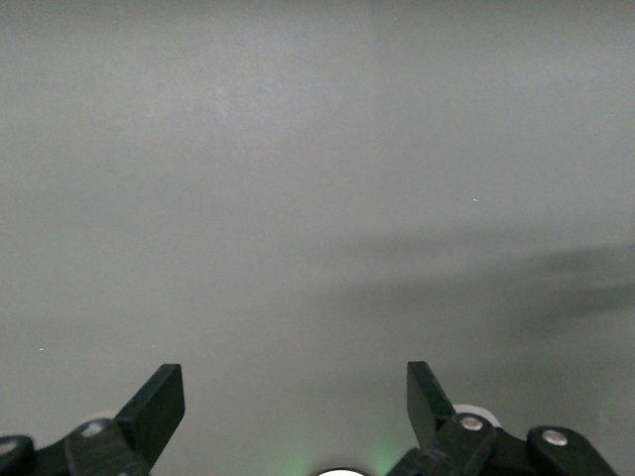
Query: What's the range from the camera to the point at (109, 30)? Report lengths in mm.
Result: It's about 509 mm away.
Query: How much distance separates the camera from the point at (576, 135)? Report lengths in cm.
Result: Maybe 53.4 cm.
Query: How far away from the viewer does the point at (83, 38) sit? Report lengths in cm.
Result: The camera is 51.2 cm from the point at (83, 38).
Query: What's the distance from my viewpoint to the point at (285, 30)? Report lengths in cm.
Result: Estimated at 50.6 cm.
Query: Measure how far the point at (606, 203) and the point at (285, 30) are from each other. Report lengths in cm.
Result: Around 52.0 cm.
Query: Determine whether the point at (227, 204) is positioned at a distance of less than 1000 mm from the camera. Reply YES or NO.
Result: YES
